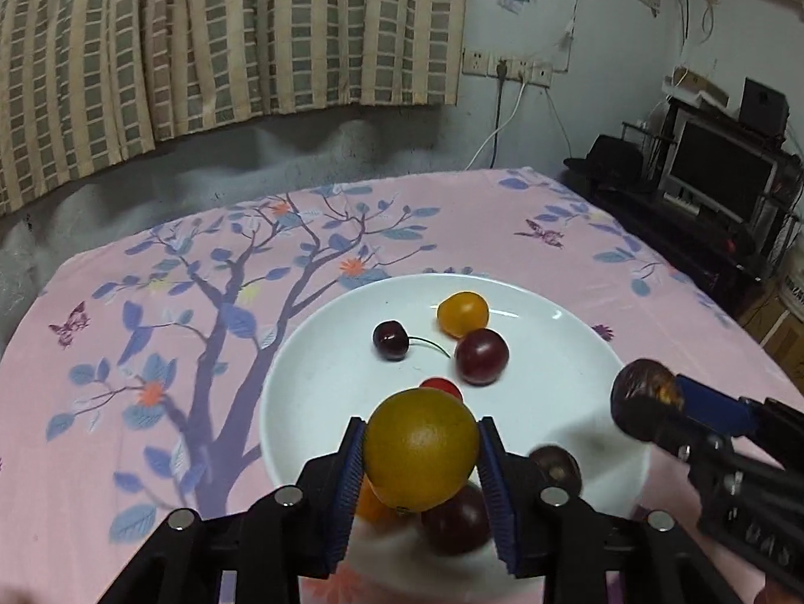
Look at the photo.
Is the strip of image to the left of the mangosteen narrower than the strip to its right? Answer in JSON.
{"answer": "no"}
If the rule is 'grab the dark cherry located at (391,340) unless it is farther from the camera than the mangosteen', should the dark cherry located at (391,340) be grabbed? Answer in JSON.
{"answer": "no"}
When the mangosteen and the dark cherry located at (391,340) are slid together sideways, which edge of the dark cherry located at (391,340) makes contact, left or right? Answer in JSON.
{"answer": "right"}
